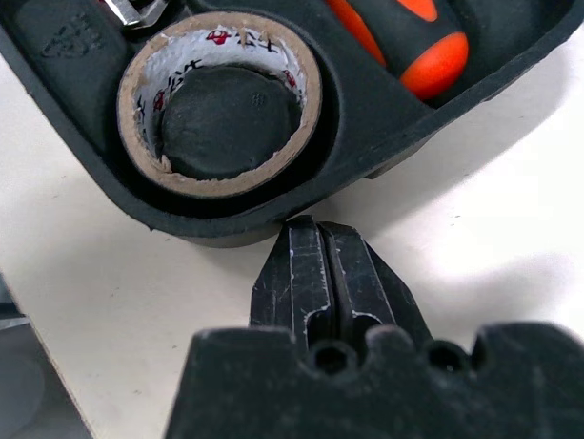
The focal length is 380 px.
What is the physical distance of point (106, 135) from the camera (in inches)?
4.23

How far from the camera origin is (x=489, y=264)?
11.1cm

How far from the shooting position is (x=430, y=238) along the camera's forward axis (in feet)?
0.37

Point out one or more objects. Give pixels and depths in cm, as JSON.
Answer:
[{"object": "tape roll", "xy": [224, 106], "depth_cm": 11.2}]

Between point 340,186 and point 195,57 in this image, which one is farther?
point 195,57

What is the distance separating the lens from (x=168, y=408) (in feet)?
0.34

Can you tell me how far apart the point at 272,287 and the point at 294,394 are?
0.101 feet

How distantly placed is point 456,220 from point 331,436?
0.09 m

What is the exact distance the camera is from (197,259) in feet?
0.38

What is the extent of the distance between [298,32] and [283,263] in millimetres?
71

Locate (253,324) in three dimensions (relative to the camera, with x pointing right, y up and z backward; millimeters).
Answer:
(-7, -20, -72)

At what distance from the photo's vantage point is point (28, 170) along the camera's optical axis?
126 mm

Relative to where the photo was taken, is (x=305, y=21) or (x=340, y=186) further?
(x=305, y=21)

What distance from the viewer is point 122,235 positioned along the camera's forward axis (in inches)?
4.67

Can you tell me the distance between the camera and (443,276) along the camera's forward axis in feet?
0.36

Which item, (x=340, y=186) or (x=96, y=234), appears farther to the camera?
(x=96, y=234)

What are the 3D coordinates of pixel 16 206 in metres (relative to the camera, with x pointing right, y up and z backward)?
(-0.091, 0.004, -0.123)
